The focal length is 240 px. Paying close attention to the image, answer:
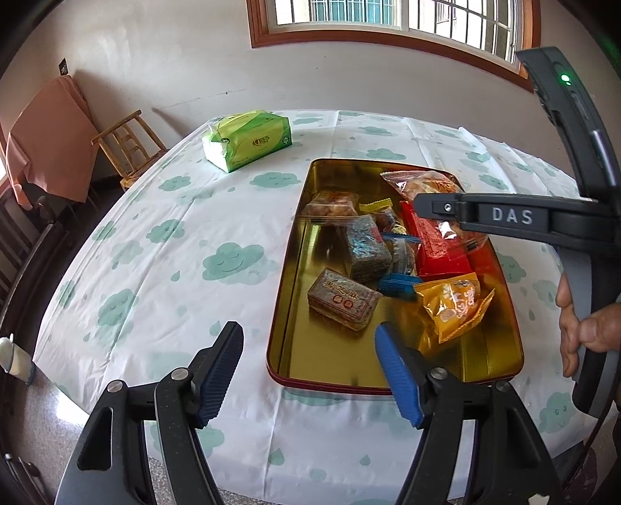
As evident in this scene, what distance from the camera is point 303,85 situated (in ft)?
3.385

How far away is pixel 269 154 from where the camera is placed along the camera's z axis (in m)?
0.385

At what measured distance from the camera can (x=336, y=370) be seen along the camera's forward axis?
163 mm

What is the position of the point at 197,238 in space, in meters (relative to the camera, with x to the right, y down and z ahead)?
(-0.133, -0.017, 0.261)

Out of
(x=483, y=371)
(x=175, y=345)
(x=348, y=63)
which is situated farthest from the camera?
(x=348, y=63)

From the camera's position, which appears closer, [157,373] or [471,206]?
[471,206]

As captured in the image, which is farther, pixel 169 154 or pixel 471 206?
pixel 169 154

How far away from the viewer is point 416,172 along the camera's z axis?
0.195 m

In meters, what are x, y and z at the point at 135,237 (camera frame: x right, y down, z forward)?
(-0.248, -0.025, 0.276)

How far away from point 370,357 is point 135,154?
169.8cm

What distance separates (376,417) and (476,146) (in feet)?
1.899

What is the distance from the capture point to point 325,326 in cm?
18.7

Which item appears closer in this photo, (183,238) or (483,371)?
(483,371)

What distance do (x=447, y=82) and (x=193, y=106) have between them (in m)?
1.442

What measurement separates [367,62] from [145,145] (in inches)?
58.20

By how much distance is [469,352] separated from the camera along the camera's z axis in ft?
0.521

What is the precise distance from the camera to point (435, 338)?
17.2cm

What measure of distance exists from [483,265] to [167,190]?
17.73 inches

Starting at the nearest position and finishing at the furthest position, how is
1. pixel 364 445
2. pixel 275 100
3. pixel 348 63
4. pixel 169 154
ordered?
pixel 364 445 < pixel 169 154 < pixel 348 63 < pixel 275 100

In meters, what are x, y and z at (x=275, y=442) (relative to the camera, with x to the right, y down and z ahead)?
(-0.024, 0.131, 0.127)

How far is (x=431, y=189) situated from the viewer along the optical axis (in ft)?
0.564

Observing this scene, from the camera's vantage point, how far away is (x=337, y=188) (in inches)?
11.48

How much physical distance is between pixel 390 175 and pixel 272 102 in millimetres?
1222
